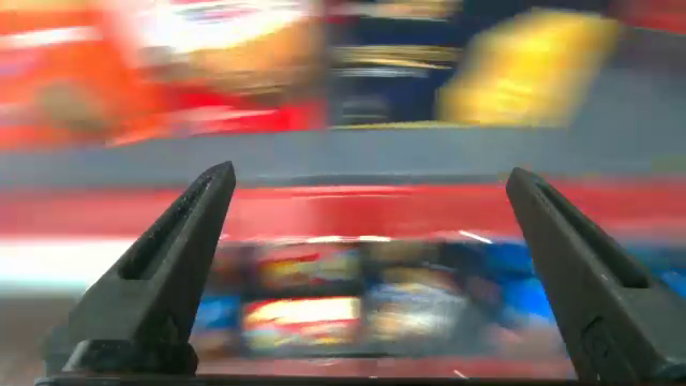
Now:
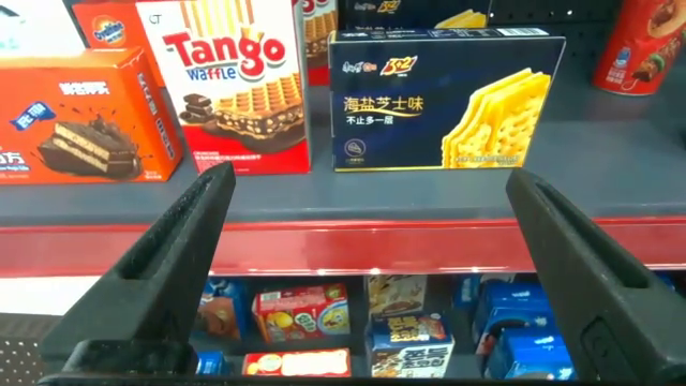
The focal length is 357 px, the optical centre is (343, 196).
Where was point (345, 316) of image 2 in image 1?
[351, 266]
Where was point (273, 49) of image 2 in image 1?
out of view
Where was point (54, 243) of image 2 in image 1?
[52, 209]
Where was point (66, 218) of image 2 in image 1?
[62, 182]
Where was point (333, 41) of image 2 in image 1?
out of view
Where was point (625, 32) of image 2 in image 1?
out of view
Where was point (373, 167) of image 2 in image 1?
[383, 124]
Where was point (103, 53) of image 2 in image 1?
out of view
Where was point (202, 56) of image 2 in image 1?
out of view
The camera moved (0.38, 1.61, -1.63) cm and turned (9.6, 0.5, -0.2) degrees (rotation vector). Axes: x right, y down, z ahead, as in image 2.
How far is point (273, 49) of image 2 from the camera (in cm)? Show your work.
Same point in image 1: out of view, so can't triangulate
Depth by eye ≈ 23.3 cm
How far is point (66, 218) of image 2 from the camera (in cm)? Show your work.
Same point in image 1: (62, 182)
Lens distortion: small
With the camera's turn undone = (62, 182) rotated by (-9.6, -0.5, 0.2) degrees = (55, 241)
Shift in y = 241 − 218 = 23 px
Pixels from centre = 241 − 196 = 45 px
Depth = (focal length × move down − pixels from centre × move ahead) ÷ shift = (357 × 1.61 − 45 × (-1.63)) ÷ 23 = (574.77 − (-73.35)) ÷ 23 = 648.12 ÷ 23 = 28.2 cm
